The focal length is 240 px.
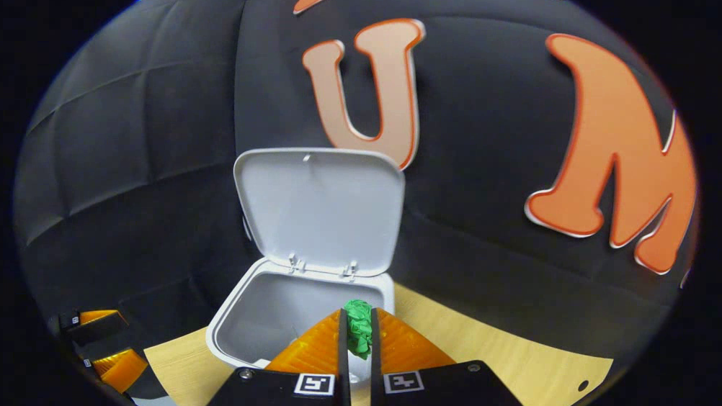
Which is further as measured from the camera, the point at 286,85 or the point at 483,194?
the point at 286,85

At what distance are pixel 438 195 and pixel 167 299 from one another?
111.9 cm

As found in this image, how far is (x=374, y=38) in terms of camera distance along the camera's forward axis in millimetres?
341

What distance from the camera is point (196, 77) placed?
54.5cm

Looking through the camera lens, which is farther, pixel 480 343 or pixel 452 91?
pixel 480 343

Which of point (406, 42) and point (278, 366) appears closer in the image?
point (278, 366)

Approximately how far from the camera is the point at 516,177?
31.8 cm

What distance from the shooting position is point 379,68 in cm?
37.2

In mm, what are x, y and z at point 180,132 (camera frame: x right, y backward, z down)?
(-689, -658, -325)

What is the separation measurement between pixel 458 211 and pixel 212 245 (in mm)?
972

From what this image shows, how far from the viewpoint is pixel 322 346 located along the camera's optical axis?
90 mm

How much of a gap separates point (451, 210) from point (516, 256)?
0.17 metres

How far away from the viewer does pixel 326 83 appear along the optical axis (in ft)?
1.42

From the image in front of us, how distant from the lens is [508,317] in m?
0.41

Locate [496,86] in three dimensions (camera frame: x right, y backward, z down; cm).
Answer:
(21.2, -27.3, -20.7)

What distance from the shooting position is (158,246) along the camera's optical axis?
2.845 feet

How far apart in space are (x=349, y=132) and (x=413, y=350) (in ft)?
1.50

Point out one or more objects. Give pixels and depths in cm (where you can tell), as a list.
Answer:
- green crumpled paper [359,325]: 12.1 cm
- wooden desk [500,373]
- white desktop bin [248,316]
